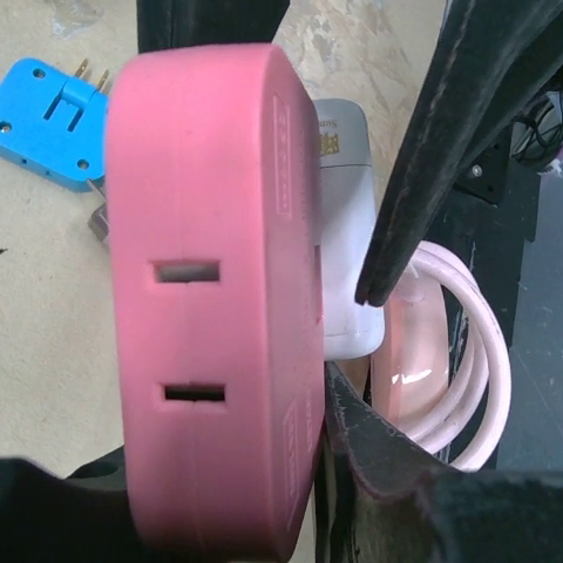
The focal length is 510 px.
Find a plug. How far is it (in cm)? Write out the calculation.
Pixel: (45, 108)
Opposite edges: (41, 175), (47, 65)
Size in the image = √((47 − 41)² + (175 − 65)²) = 110 px
Actual size ≈ 6.0 cm
Distance = focal length × actual size ÷ size in the image = 510 × 6.0 ÷ 110 = 27.8 cm
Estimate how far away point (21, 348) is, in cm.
25.1
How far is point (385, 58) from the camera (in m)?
0.397
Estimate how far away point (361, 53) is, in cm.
38.7
